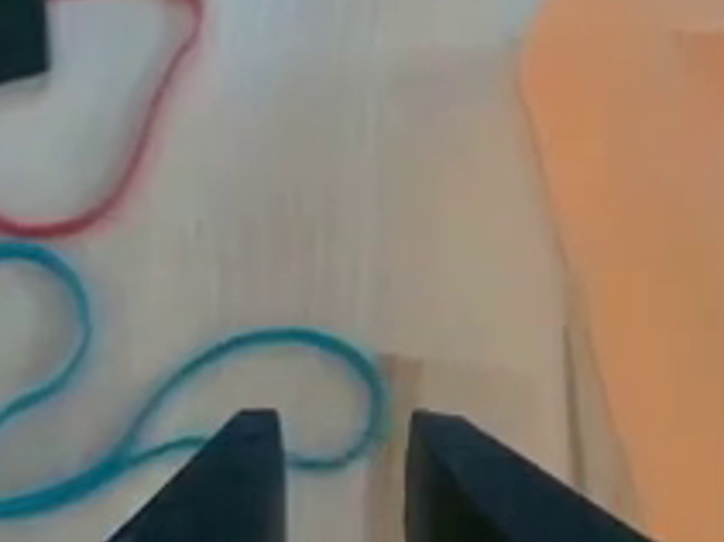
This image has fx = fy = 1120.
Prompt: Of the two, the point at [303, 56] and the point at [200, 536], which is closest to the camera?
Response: Closer: the point at [200, 536]

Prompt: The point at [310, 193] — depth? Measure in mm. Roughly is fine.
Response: About 250 mm.

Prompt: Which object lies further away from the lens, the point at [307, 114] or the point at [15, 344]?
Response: The more distant is the point at [307, 114].

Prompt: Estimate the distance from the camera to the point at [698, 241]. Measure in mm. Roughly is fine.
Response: The camera is 272 mm from the point at [698, 241].

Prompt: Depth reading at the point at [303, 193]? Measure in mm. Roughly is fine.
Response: The depth is 249 mm.

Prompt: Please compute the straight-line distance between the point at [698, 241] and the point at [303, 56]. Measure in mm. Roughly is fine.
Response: It's about 103 mm.

